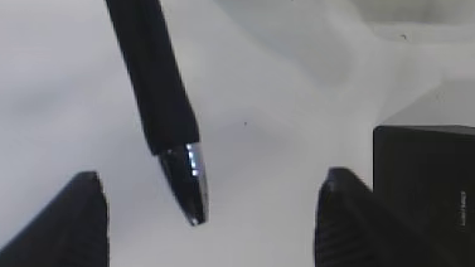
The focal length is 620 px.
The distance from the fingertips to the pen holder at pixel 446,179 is 25.9 centimeters.
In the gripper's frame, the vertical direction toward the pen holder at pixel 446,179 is down.
